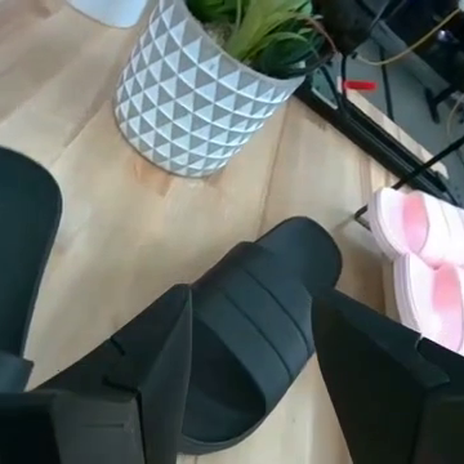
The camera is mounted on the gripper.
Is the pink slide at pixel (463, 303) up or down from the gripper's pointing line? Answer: down
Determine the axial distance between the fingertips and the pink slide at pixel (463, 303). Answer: 0.230 m
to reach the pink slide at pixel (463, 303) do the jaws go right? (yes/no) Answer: yes
